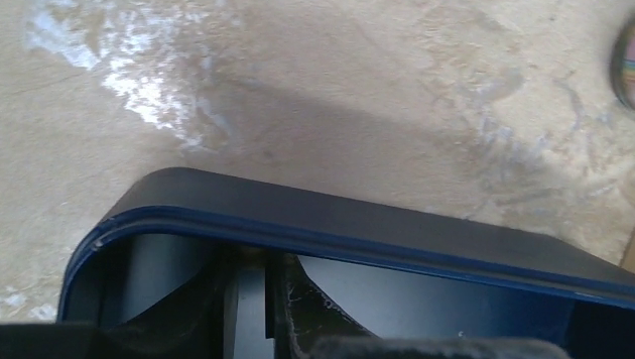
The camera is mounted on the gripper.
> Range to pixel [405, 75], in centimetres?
about 15.5cm
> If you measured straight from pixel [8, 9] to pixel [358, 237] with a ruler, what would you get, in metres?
about 0.124m
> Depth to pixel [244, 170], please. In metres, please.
about 0.149m
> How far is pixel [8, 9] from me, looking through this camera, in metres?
about 0.123m
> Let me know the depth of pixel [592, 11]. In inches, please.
about 6.5in
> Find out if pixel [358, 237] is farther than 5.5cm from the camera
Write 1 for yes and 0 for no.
1
